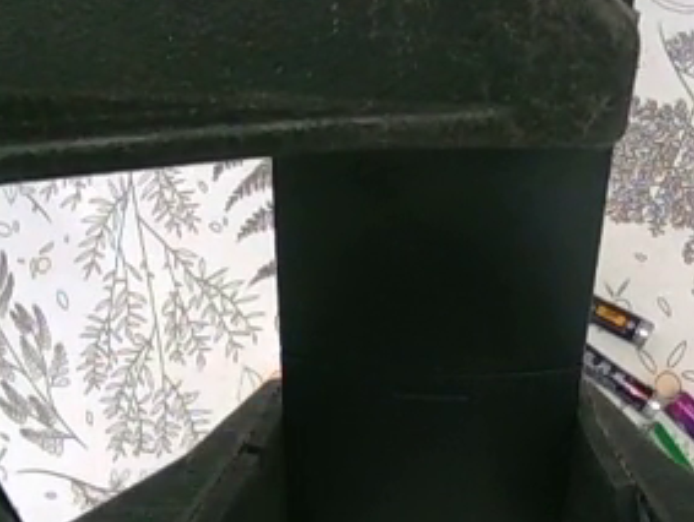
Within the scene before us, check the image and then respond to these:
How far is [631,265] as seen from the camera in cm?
33.6

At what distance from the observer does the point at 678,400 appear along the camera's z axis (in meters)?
0.320

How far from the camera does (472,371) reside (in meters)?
0.119

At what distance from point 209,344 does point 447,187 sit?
274 mm

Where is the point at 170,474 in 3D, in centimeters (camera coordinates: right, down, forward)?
(-1.9, 2.3, 10.6)

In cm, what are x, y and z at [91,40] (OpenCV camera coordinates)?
(-2.2, -1.9, 8.8)

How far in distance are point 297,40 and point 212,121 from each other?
11mm

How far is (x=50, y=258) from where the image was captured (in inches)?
15.42

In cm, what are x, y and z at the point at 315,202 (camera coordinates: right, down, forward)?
(-0.3, -0.7, 11.1)

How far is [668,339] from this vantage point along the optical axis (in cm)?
33.0

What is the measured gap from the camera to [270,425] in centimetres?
12.3

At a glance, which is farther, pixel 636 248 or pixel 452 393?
pixel 636 248

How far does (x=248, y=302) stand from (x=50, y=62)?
283 mm

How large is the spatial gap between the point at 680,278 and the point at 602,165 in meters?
0.242

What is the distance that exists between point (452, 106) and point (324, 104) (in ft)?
0.040

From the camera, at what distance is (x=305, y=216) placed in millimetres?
112

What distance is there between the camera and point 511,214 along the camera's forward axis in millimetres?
110

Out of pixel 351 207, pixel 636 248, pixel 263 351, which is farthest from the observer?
pixel 263 351

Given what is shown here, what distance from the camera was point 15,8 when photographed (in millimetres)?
86

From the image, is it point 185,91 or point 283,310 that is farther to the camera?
point 283,310

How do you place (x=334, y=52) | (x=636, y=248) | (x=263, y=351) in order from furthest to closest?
1. (x=263, y=351)
2. (x=636, y=248)
3. (x=334, y=52)

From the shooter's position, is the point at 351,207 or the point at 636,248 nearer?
the point at 351,207

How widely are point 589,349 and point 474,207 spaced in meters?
0.233
